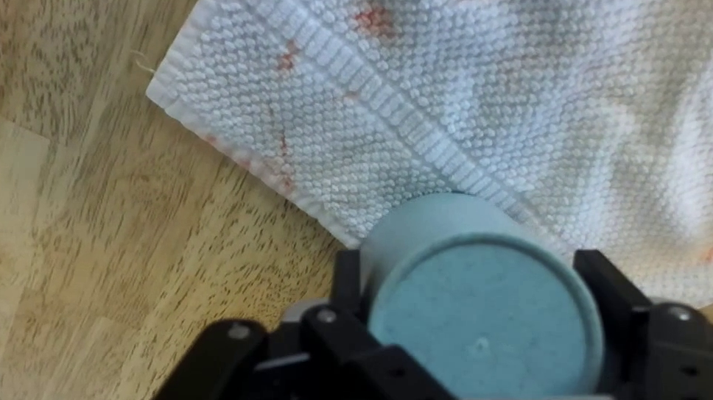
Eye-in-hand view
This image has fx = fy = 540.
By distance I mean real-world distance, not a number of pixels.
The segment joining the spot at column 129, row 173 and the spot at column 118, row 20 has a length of 7.2 cm.
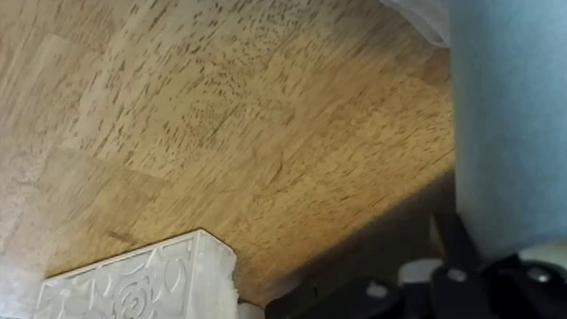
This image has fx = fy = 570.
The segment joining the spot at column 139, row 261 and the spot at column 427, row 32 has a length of 27.8 cm.
